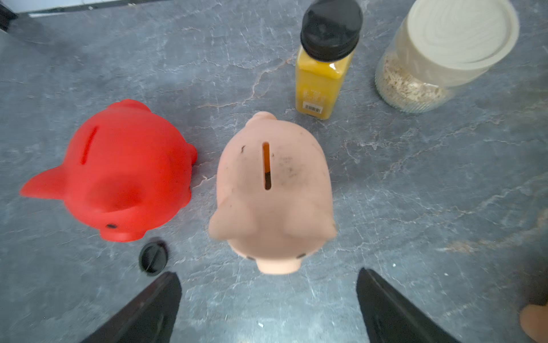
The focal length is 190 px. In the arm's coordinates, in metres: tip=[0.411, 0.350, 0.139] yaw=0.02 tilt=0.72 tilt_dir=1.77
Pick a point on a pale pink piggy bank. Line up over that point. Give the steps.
Pale pink piggy bank: at (271, 196)
Spot straight below the gripper: (276, 267)
Error right in the picture ≈ -0.001 m
Error up in the picture ≈ 0.041 m
Picture right, in the arm's axes = (cos(yaw), sin(yaw)) = (cos(0.02), sin(0.02)) = (1.000, 0.020)
Picture up, in the arm's axes = (-sin(yaw), cos(yaw)) = (-0.020, 1.000)
Move = error right * picture right + error up * picture up = -0.001 * (1.000, 0.020) + 0.041 * (-0.020, 1.000) = (-0.002, 0.041) m
Target = tip + move = (0.411, 0.350) + (-0.002, 0.041) = (0.409, 0.391) m
Distance to move = sqrt((-0.002)^2 + 0.041^2) = 0.041 m
Already lined up (within 0.02 m)? 0.041 >= 0.02, so no
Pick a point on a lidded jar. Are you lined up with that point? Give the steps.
Lidded jar: at (444, 59)
Spot straight below the gripper: (276, 267)
Error right in the picture ≈ 0.133 m
Error up in the picture ≈ 0.142 m
Picture right, in the arm's axes = (cos(yaw), sin(yaw)) = (cos(0.02), sin(0.02)) = (1.000, 0.020)
Picture up, in the arm's axes = (-sin(yaw), cos(yaw)) = (-0.020, 1.000)
Move = error right * picture right + error up * picture up = 0.133 * (1.000, 0.020) + 0.142 * (-0.020, 1.000) = (0.130, 0.145) m
Target = tip + move = (0.411, 0.350) + (0.130, 0.145) = (0.541, 0.495) m
Distance to move = sqrt(0.130^2 + 0.145^2) = 0.195 m
Lined up (within 0.02 m)? 0.195 >= 0.02, so no
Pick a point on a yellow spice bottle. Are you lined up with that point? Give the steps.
Yellow spice bottle: at (322, 80)
Spot straight below the gripper: (276, 267)
Error right in the picture ≈ 0.039 m
Error up in the picture ≈ 0.136 m
Picture right, in the arm's axes = (cos(yaw), sin(yaw)) = (cos(0.02), sin(0.02)) = (1.000, 0.020)
Picture up, in the arm's axes = (-sin(yaw), cos(yaw)) = (-0.020, 1.000)
Move = error right * picture right + error up * picture up = 0.039 * (1.000, 0.020) + 0.136 * (-0.020, 1.000) = (0.036, 0.137) m
Target = tip + move = (0.411, 0.350) + (0.036, 0.137) = (0.447, 0.487) m
Distance to move = sqrt(0.036^2 + 0.137^2) = 0.142 m
Lined up (within 0.02 m)? 0.142 >= 0.02, so no
